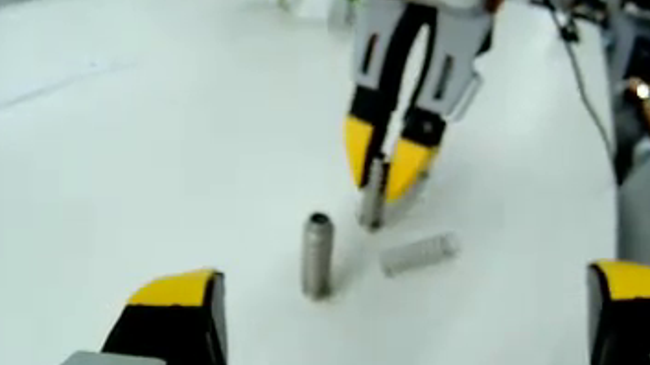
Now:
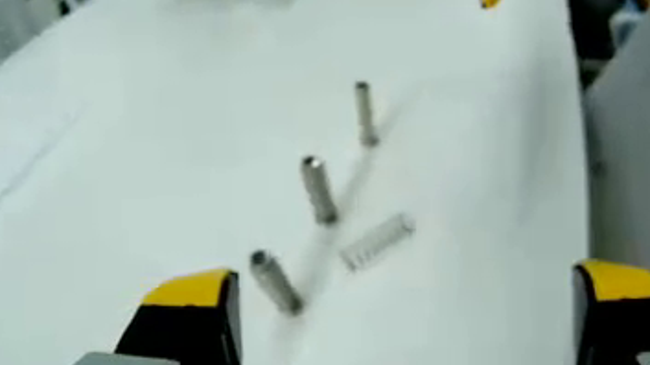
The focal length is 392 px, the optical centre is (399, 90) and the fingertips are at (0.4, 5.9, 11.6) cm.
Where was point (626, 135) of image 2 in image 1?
out of view
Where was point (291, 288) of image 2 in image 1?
[329, 271]
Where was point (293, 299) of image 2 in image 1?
[324, 284]
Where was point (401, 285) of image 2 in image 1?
[438, 298]
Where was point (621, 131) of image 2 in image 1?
out of view
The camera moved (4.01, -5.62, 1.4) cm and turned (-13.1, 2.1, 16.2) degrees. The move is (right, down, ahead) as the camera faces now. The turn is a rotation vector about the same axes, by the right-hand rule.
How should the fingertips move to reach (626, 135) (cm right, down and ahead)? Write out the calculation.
Same point in image 1: out of view, so can't triangulate
Depth by eye ~ 28.5 cm
Right of the camera ~ 19.0 cm
Down from the camera ~ 3.7 cm
Offset = (right, down, depth) - fingertips = (19.0, 3.7, 28.5) - (0.4, 5.9, 11.6) = (18.6, -2.2, 16.9) cm
Between the fingers? no
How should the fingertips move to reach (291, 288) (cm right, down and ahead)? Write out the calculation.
Same point in image 1: (329, 271)
Lens distortion: too large to triangulate
Depth by eye ~ 20.3 cm
Right of the camera ~ -6.3 cm
Down from the camera ~ 11.6 cm
Offset = (right, down, depth) - fingertips = (-6.3, 11.6, 20.3) - (0.4, 5.9, 11.6) = (-6.7, 5.7, 8.7) cm
Between the fingers? no
